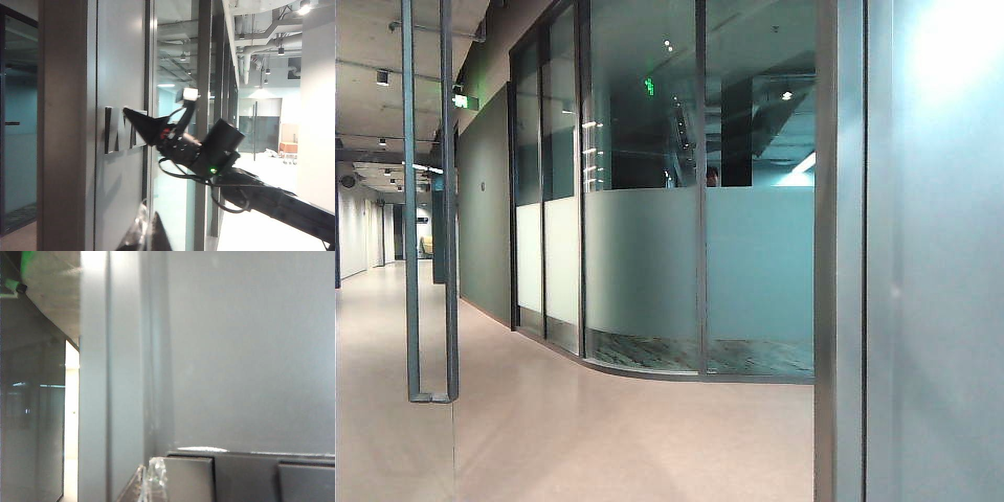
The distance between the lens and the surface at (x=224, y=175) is 16.2 in.
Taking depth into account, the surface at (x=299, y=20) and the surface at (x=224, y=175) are 97.1 in apart.
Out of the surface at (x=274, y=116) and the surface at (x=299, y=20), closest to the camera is the surface at (x=299, y=20).
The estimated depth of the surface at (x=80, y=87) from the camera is 14.0 in.
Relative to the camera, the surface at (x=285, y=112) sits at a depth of 148.5 in.
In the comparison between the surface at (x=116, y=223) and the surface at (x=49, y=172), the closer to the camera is the surface at (x=49, y=172).
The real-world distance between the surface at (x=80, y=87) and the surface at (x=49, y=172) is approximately 5.5 in.
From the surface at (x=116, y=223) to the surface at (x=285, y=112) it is 150.8 in.
